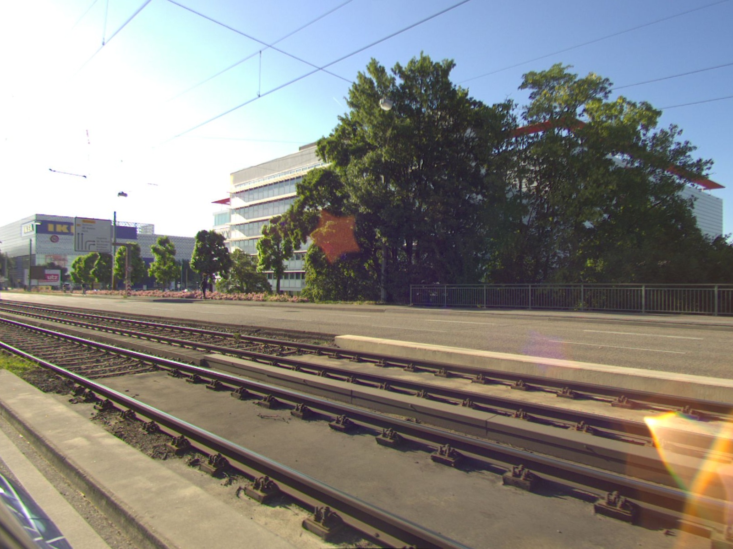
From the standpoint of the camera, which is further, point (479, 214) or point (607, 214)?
point (479, 214)

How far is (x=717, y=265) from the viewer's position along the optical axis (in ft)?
65.3

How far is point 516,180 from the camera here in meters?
26.1

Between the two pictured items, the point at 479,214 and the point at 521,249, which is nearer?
the point at 521,249

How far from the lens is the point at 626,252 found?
809 inches

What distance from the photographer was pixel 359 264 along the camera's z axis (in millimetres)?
32956

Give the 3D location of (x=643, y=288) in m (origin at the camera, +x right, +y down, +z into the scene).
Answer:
(11.40, 0.55, 18.44)

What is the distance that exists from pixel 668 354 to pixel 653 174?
19.0 m

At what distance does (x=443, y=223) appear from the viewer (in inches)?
1027

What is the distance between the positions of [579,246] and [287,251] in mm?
21796

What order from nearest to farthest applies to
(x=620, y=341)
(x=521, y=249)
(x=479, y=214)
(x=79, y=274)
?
(x=620, y=341) → (x=521, y=249) → (x=479, y=214) → (x=79, y=274)

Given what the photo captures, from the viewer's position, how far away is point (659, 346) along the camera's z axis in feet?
34.5

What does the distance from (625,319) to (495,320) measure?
15.5ft

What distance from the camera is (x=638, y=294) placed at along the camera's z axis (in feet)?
63.4

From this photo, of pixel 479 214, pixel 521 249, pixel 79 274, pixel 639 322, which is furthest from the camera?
pixel 79 274

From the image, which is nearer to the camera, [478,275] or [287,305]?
[478,275]

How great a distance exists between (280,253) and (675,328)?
29.2m

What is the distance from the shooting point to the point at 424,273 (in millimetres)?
26438

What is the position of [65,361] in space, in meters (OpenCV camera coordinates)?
(-6.33, 1.78, 9.83)

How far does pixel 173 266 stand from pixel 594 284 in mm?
46531

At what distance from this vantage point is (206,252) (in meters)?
44.8

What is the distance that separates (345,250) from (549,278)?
12676mm

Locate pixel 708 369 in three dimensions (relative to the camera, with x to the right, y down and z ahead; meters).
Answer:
(5.80, 1.57, 7.57)
